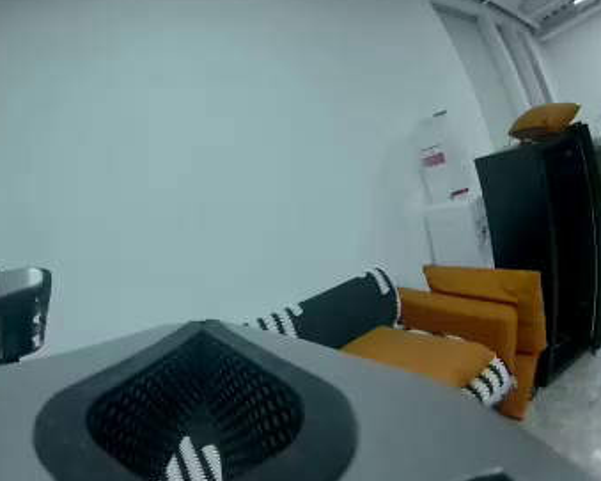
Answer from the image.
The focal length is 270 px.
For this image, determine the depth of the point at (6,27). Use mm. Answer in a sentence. Measured from the camera, the point at (6,27) is 487 mm away.
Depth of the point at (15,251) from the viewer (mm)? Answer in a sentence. The distance from the camera to the point at (15,251) comes out to 625 mm.
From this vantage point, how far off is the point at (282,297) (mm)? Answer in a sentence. The point at (282,297) lies at roughly 1146 mm from the camera.
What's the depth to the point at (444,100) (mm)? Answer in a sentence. Looking through the camera, the point at (444,100) is about 1747 mm away.
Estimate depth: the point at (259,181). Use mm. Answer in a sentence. From where the picture was taken, the point at (259,181) is about 1094 mm away.
